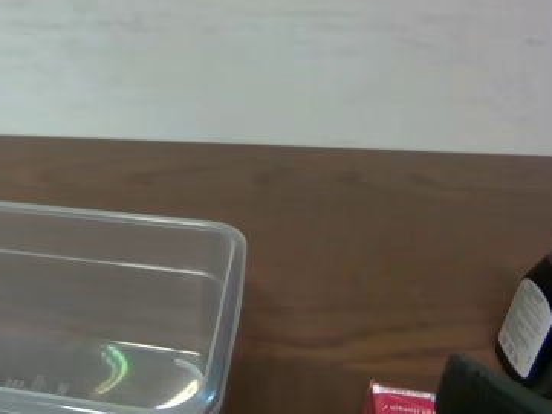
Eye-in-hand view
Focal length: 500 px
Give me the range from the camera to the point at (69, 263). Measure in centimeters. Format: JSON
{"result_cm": 29.0}
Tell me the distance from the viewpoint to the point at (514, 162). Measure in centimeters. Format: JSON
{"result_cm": 61.5}
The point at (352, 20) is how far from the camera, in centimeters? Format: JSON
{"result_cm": 53.6}
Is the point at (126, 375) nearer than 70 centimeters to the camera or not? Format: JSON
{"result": true}
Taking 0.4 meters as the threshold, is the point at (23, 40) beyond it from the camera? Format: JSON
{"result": true}
